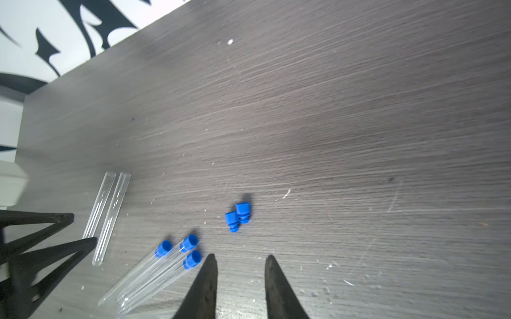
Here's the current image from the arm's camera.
Q: In this picture, the blue fitted stopper at pixel (164, 247) is left of the gripper or right?
A: left
Q: Q: lateral offset of the test tube at pixel (125, 176) from the end effector's fingertips.
A: left 22.1cm
Q: Would the gripper still be short of the blue fitted stopper at pixel (164, 247) after advancing 8cm in the direction it points? (Y/N)
A: Y
